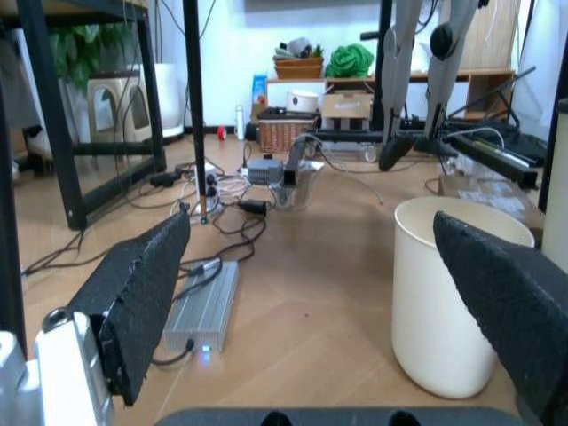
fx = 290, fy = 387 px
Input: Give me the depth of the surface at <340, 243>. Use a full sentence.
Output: The depth of the surface at <340, 243> is 3.5 feet.
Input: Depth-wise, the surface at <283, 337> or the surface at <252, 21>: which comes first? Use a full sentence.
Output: Between the surface at <252, 21> and the surface at <283, 337>, the nearer to the camera turns out to be the surface at <283, 337>.
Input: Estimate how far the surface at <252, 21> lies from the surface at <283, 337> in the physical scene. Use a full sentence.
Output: The distance from the surface at <283, 337> to the surface at <252, 21> is 7.8 feet.
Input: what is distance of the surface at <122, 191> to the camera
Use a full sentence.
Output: Measured from the camera, the surface at <122, 191> is 4.9 feet away.
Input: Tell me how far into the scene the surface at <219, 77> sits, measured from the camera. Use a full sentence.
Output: In camera coordinates, the surface at <219, 77> has a depth of 8.9 feet.
